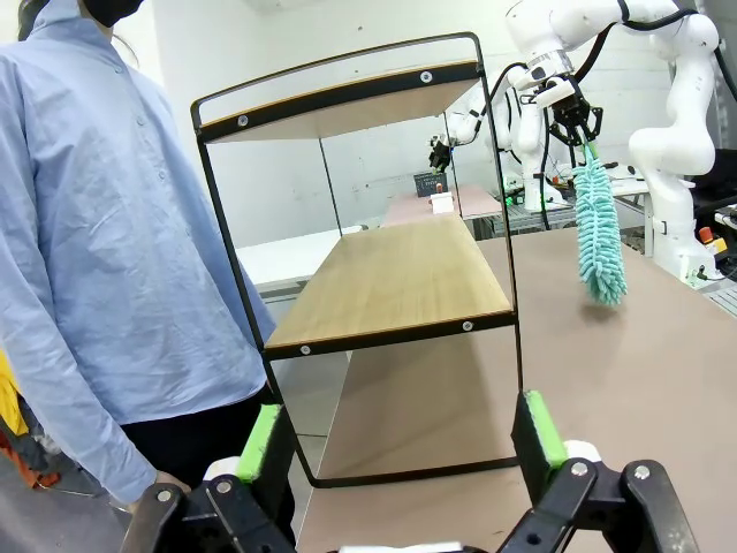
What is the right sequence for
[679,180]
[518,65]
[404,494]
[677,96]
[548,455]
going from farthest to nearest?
[518,65] > [679,180] > [677,96] > [404,494] > [548,455]

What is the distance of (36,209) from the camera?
322 mm

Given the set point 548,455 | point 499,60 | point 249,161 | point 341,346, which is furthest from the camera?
point 499,60

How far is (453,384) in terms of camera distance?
0.505 metres

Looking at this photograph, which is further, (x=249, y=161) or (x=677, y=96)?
(x=249, y=161)

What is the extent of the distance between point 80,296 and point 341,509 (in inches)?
13.89

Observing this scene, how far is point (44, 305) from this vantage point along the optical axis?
1.074 ft

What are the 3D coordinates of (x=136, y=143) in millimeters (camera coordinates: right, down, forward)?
(-302, -193, 438)

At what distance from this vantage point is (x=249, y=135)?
0.296 metres

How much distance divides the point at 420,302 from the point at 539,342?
282 millimetres

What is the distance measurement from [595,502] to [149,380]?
48.2 cm

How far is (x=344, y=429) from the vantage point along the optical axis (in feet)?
1.515

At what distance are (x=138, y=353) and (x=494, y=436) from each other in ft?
1.337

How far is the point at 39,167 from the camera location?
0.313m

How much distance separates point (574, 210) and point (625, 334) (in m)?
1.501

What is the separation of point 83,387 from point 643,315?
2.410ft

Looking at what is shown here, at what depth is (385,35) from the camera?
295.8cm

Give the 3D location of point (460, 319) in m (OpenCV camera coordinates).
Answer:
(0.061, 0.016, 0.303)

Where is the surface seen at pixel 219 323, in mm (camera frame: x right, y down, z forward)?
(-217, 35, 542)

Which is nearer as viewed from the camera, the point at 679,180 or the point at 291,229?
the point at 679,180

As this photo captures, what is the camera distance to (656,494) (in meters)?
0.077

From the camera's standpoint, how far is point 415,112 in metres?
0.372

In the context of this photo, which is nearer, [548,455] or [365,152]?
[548,455]
